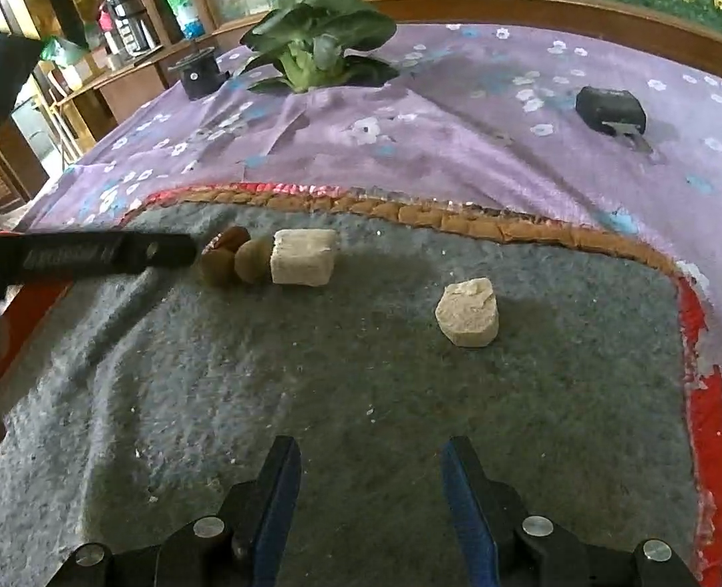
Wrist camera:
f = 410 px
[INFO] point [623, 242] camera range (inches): 6.7
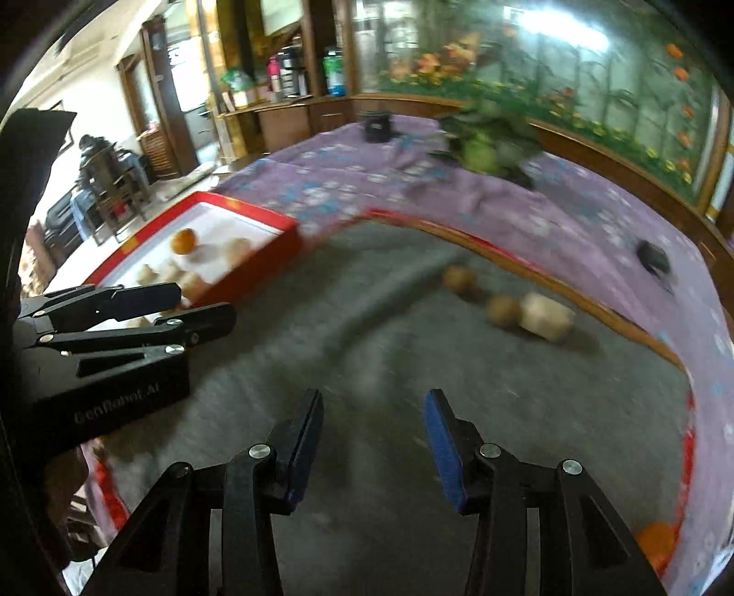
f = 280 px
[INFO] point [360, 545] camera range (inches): 4.4
